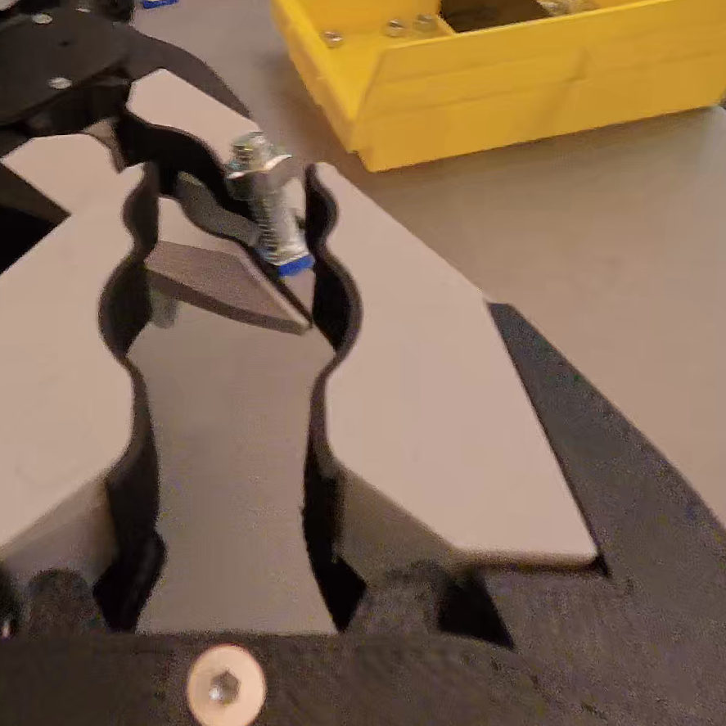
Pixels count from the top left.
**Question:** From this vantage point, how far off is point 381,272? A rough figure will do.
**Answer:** 10 centimetres

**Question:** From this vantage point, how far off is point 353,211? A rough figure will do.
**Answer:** 11 centimetres

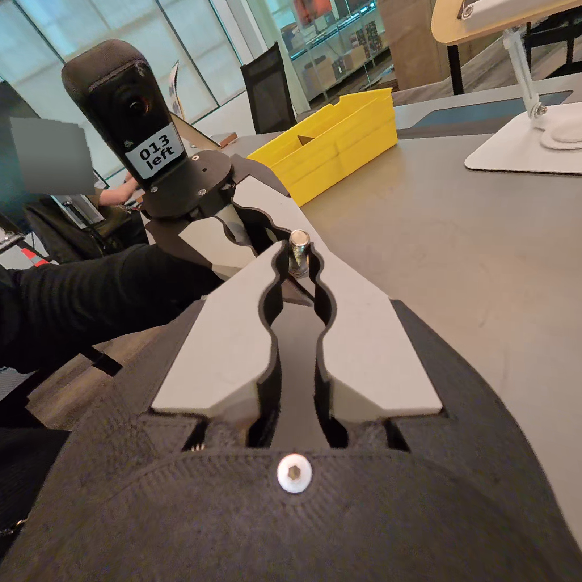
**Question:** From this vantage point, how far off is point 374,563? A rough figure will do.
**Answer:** 4 centimetres

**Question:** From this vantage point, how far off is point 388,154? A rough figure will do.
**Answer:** 57 centimetres

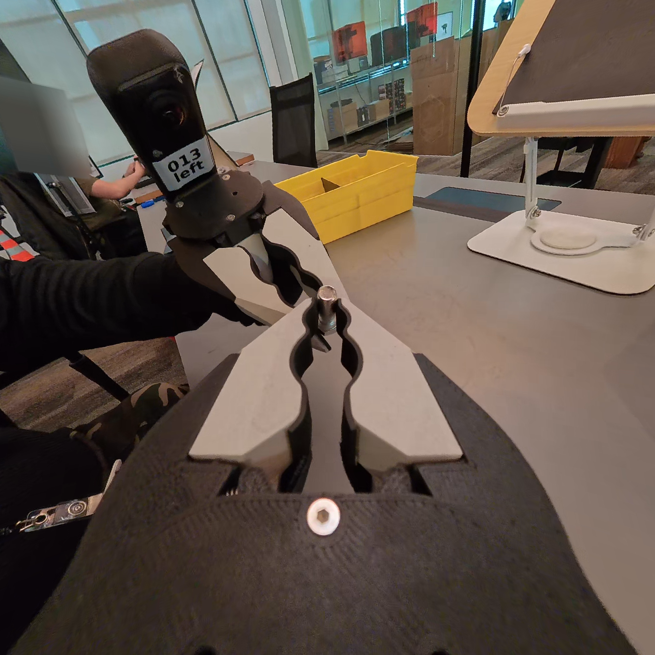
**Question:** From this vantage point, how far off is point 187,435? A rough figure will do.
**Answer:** 7 centimetres

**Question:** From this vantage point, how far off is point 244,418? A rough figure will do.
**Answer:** 7 centimetres

